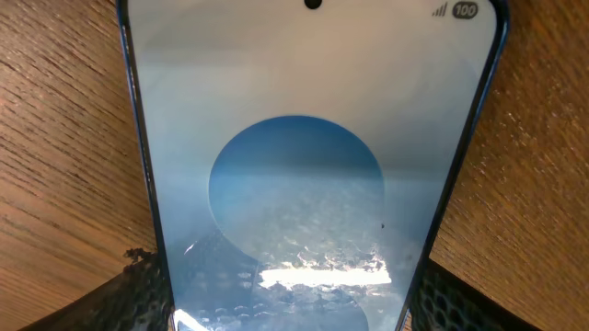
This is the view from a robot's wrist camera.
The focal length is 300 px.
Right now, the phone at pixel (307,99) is 5.7 centimetres from the gripper tips.
